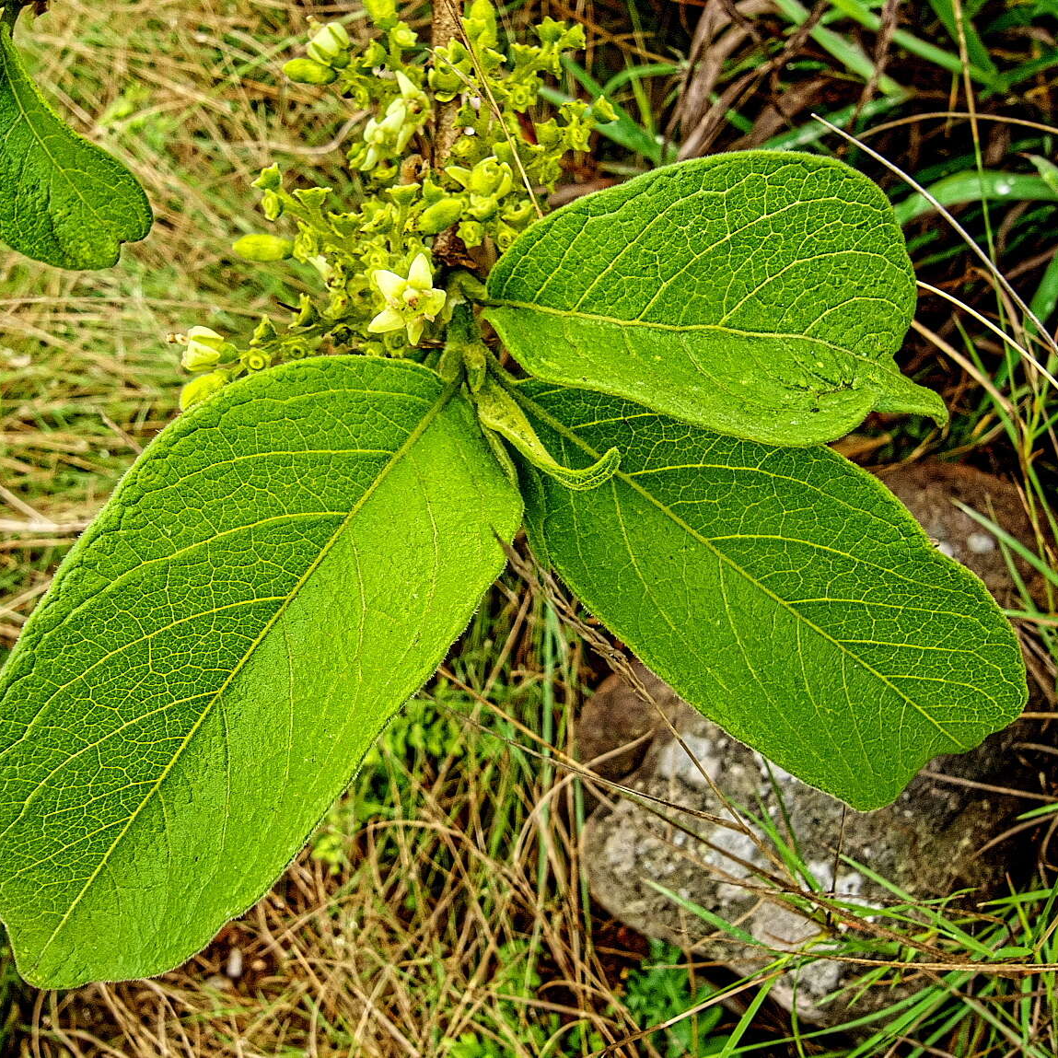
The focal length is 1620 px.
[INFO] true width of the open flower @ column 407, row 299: 1.1 cm.
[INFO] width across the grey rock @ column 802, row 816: 10.7 cm.
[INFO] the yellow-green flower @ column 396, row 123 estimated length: 1.3 cm.
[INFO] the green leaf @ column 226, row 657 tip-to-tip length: 8.7 cm.
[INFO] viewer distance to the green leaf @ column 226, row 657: 19.9 cm.
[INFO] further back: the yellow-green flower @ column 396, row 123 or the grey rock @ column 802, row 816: The grey rock.
